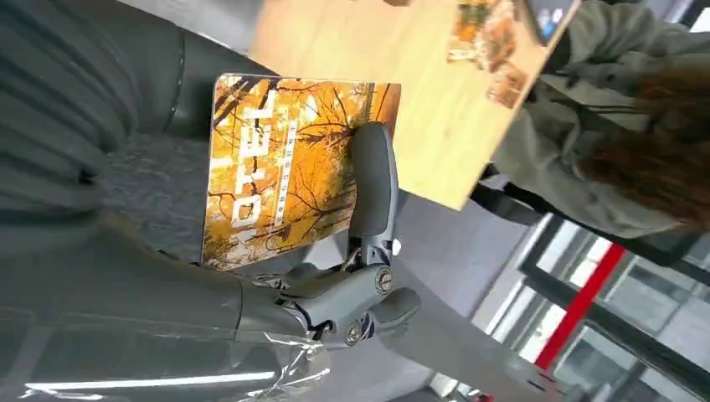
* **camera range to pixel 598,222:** 28.8 inches
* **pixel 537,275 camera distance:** 128.9 inches
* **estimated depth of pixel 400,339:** 48.1 inches
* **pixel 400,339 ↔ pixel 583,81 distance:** 36.4 inches
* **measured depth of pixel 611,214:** 27.5 inches
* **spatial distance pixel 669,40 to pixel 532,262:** 119.8 inches
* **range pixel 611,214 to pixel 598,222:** 1.5 inches
